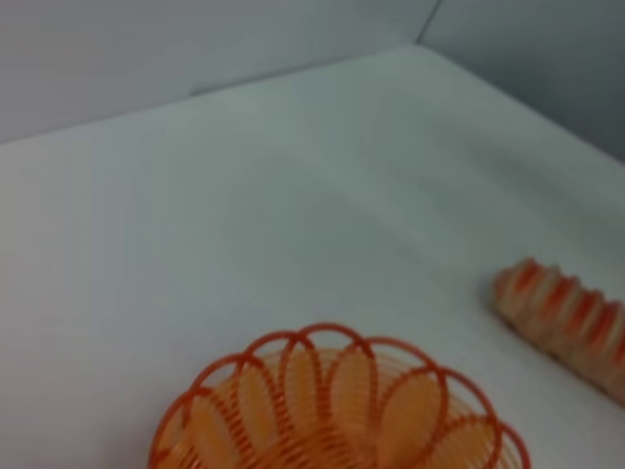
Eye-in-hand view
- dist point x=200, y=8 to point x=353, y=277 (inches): 7.9
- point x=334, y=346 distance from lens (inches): 16.6
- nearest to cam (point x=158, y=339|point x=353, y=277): point x=158, y=339
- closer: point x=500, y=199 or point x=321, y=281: point x=321, y=281
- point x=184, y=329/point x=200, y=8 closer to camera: point x=184, y=329
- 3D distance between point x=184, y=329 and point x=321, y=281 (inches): 3.9
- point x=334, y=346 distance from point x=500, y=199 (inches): 10.5
